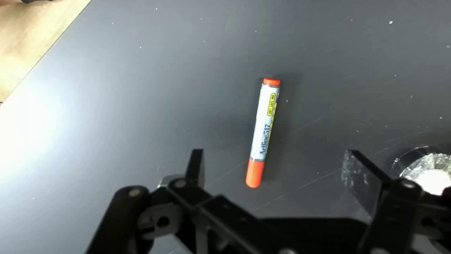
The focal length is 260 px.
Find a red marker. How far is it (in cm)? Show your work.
Position in the image: (263, 132)
Endpoints: (251, 187), (272, 78)
Span in pixels = √((272 − 251)² + (187 − 78)²) = 111 px
True span ≈ 13.0 cm
Depth = focal length × true span ÷ span in pixels = 260 × 13.0 ÷ 111 = 30.5 cm
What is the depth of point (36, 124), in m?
0.33
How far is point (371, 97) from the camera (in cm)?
27.3
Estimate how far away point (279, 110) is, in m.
0.29
